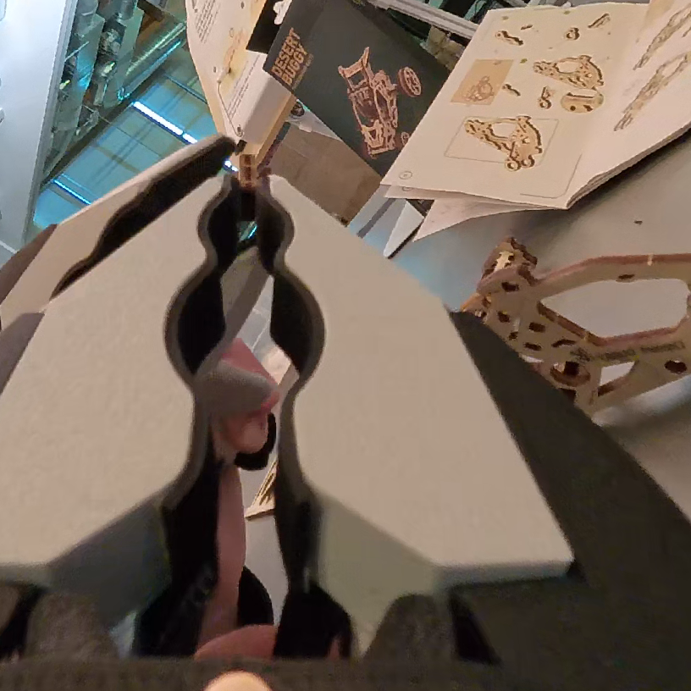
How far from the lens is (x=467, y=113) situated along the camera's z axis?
360 mm

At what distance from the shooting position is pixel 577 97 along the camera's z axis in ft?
1.134

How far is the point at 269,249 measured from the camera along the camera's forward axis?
12.2cm

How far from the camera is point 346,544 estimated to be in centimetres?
7.3

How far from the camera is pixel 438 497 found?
0.075m

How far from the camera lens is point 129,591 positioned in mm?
72
